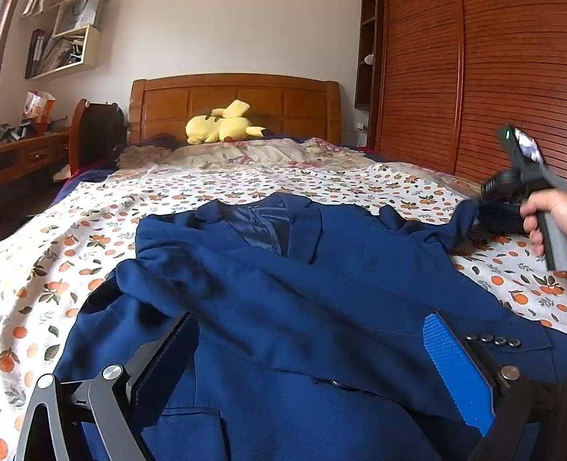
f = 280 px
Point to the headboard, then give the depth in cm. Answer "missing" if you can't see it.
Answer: (x=230, y=95), 169.1 centimetres
